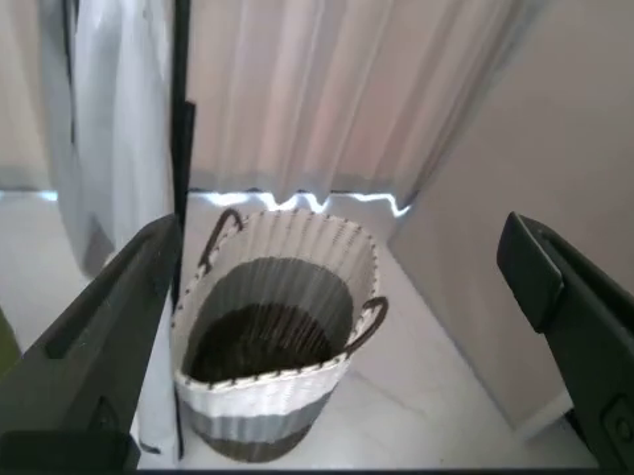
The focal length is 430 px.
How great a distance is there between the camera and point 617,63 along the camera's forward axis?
99.5 cm

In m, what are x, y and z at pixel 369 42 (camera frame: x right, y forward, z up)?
(0.164, 1.331, 0.612)

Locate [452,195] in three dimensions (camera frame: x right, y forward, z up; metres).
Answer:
(0.460, 1.454, 0.143)

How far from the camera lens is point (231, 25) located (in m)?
1.174

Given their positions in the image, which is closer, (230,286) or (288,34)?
(230,286)

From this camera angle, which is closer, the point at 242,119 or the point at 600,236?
the point at 600,236

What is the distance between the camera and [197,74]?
1.243m

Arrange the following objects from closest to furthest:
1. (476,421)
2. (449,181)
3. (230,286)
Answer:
(230,286), (476,421), (449,181)

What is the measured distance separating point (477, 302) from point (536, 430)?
38.5 centimetres

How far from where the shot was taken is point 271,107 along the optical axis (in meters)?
1.415

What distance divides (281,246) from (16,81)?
0.875 m

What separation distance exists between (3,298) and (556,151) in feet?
4.959

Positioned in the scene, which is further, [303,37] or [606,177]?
[303,37]

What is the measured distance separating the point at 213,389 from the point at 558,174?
39.94 inches

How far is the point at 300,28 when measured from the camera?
1.248 metres

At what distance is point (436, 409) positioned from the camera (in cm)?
121.3

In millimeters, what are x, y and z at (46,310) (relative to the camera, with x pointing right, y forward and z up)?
(-709, 1095, -192)

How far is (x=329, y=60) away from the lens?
1.336 m

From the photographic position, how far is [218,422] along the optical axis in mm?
767

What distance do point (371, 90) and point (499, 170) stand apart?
0.507 m

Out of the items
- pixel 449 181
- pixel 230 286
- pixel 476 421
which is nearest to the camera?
pixel 230 286

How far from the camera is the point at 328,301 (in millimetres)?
1107

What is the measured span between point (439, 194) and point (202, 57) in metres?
0.891
